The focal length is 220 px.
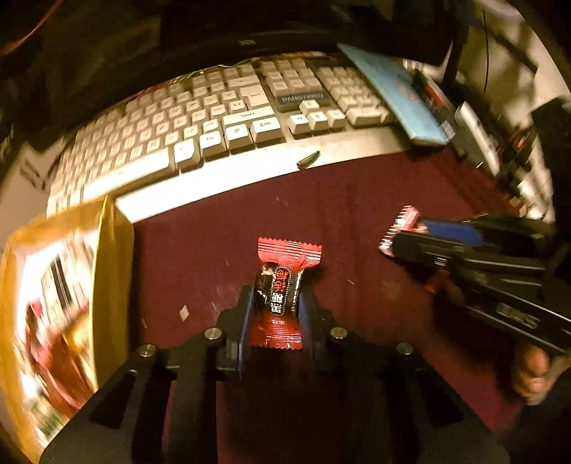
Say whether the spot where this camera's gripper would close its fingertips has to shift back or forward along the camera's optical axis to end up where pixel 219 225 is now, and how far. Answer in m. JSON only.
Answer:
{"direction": "forward", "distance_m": 0.032}

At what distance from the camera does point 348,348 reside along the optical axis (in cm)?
7.3

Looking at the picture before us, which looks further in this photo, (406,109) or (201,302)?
(406,109)

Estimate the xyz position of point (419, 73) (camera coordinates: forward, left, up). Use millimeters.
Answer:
(188, -193, 220)

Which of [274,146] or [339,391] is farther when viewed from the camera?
[274,146]

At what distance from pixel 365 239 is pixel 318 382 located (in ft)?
0.358

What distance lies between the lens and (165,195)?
0.565ft

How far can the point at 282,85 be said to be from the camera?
196mm

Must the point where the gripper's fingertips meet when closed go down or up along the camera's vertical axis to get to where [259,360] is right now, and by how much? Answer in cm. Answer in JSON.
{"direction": "down", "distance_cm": 4.9}

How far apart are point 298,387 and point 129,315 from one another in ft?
0.442

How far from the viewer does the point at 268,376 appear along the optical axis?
0.126 meters

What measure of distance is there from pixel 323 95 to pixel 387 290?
0.201m

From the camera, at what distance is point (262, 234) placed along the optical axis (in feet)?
0.519

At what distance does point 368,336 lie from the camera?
0.429 ft

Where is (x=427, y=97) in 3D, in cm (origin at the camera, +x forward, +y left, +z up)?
(19.2, -19.5, 17.8)

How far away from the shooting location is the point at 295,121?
0.181 metres

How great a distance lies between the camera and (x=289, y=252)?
0.133 meters

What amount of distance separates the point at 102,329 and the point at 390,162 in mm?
269

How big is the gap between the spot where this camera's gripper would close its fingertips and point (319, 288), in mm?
33

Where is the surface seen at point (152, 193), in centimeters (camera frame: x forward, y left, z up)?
(17.2, 11.2, 3.7)

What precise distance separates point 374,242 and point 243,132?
5.52 inches

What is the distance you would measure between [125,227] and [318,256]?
14.8 cm

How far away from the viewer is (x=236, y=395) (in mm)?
118

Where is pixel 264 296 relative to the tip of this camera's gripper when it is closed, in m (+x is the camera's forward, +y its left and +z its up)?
(-0.004, 0.007, -0.001)
